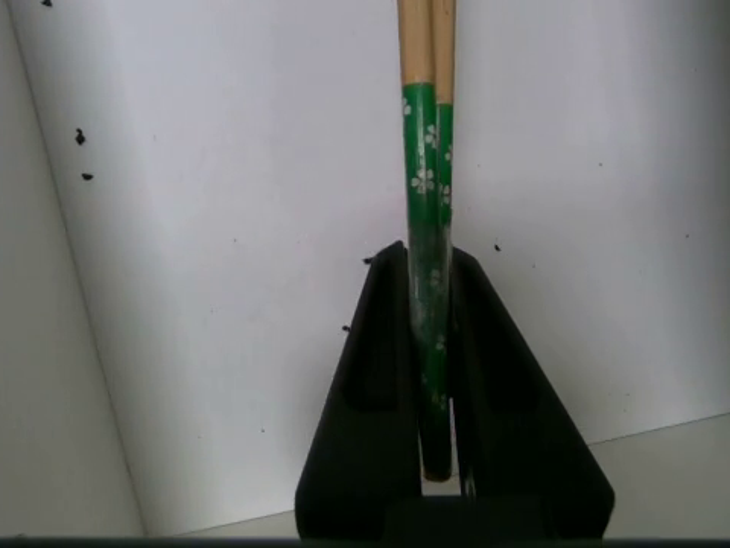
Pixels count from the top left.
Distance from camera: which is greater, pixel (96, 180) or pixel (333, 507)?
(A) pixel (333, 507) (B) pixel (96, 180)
(B)
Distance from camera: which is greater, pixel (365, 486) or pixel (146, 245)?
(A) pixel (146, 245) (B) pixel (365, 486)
(A)
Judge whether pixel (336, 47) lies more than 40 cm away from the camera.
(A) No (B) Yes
(A)
